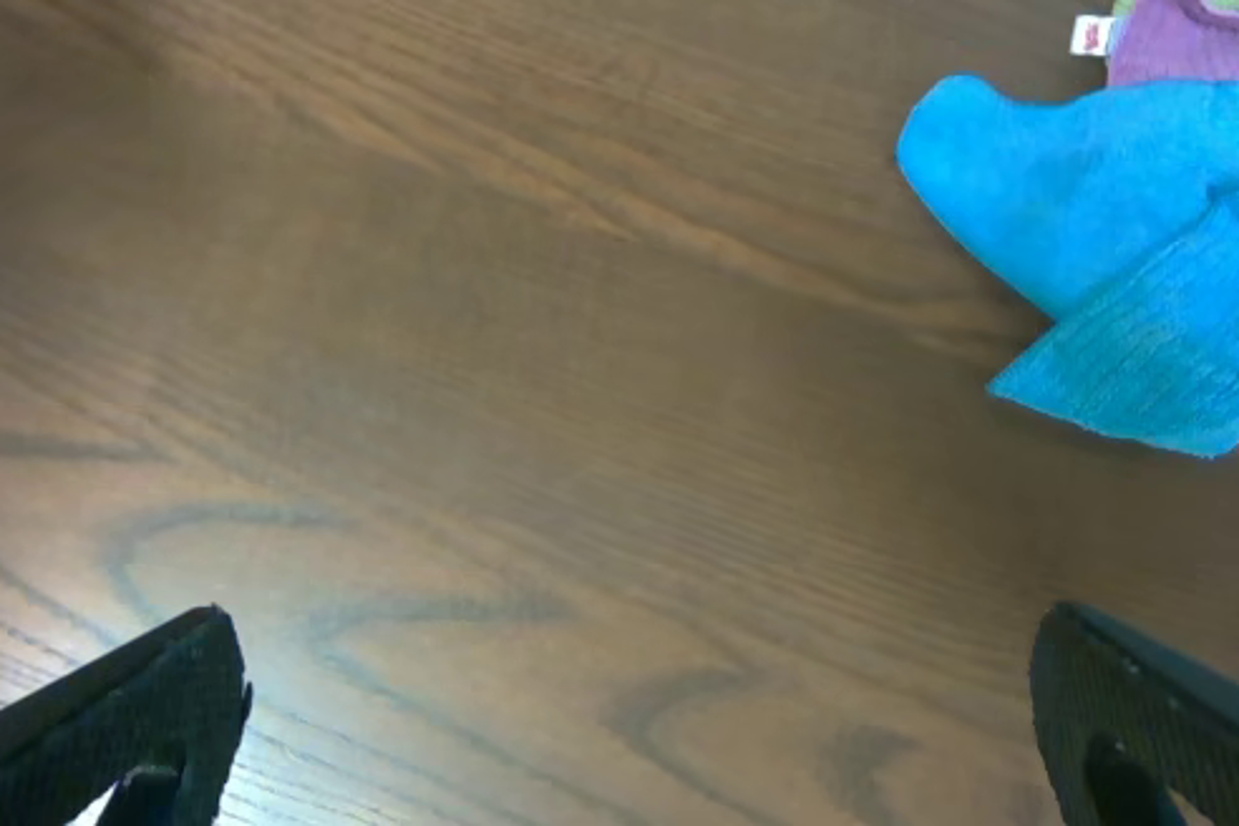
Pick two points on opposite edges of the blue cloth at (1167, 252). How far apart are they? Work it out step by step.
True span ≈ 18.1 cm
Edges: (1164, 446), (1170, 83)
Apparent span = sqrt((1170 - 1164)^2 + (446 - 83)^2) = 363 px
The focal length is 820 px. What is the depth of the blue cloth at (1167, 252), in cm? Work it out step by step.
Depth = focal length * true span / apparent span = 820 * 18.1 / 363 = 40.9 cm
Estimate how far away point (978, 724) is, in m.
0.354
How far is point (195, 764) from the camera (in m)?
0.085
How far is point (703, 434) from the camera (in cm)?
38.7
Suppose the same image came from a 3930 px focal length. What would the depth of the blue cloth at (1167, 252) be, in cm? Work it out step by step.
Depth = focal length * true span / apparent span = 3930 * 18.1 / 363 = 196.0 cm
